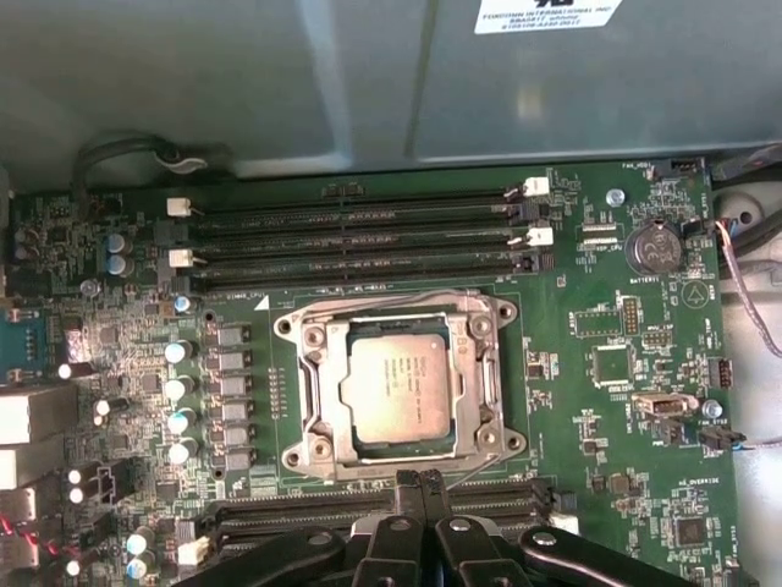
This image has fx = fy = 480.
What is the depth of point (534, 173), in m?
0.208
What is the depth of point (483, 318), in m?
0.199
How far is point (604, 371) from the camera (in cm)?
20.7
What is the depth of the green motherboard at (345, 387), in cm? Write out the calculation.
Real span ≈ 27.5 cm
Edges: (79, 399), (729, 371)
Span in the image = √((729 − 79)² + (399 − 371)²) = 651 px
Depth = focal length × real span ÷ span in the image = 480 × 27.5 ÷ 651 = 20.3 cm
